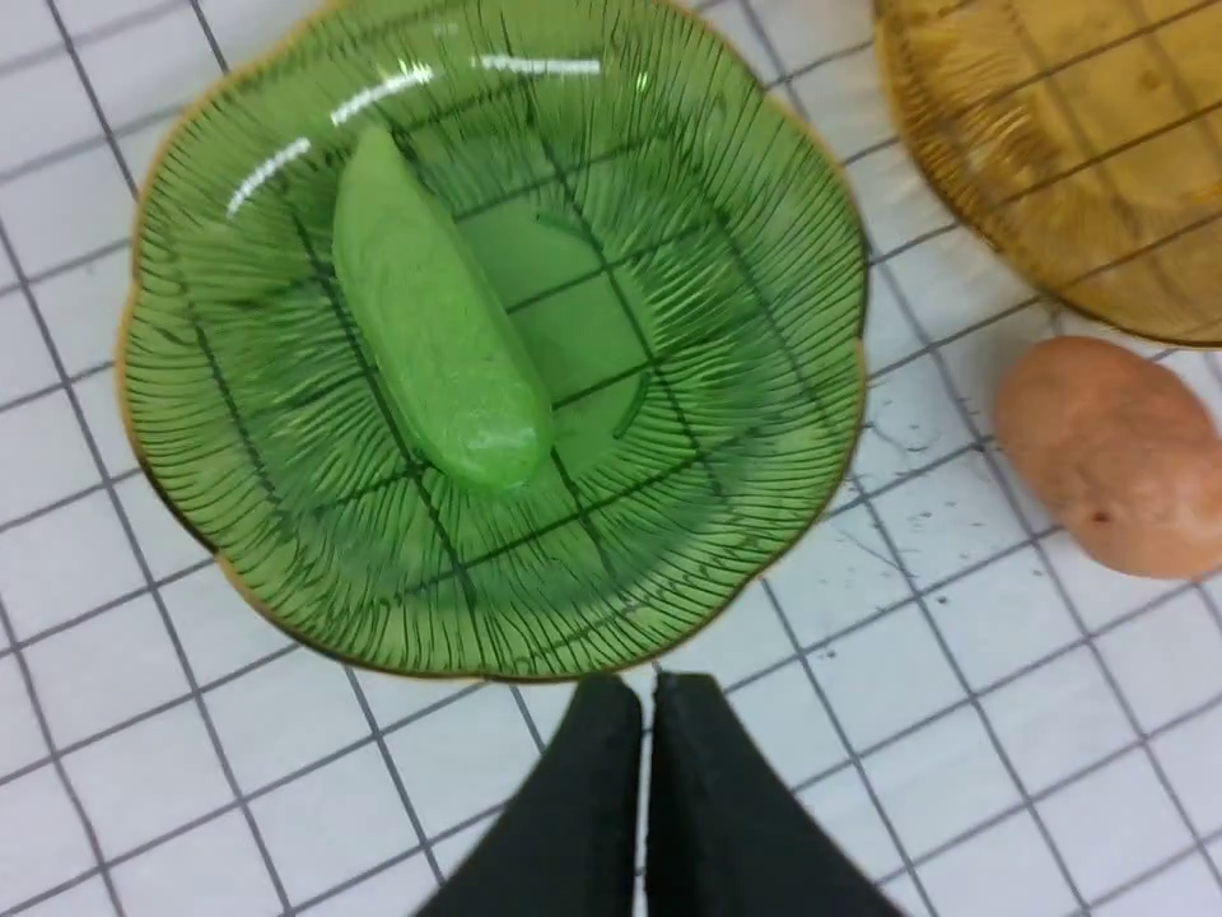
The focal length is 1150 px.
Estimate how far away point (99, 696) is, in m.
0.386
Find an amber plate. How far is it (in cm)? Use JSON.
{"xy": [1178, 144], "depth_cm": 45.8}
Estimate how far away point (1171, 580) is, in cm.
42.0
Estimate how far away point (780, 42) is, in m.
0.454
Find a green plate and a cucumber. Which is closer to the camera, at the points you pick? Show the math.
Green plate: pixel (640, 189), depth ≈ 43.1 cm
Cucumber: pixel (465, 386), depth ≈ 36.9 cm
Depths: 36.9 < 43.1
Closer: cucumber
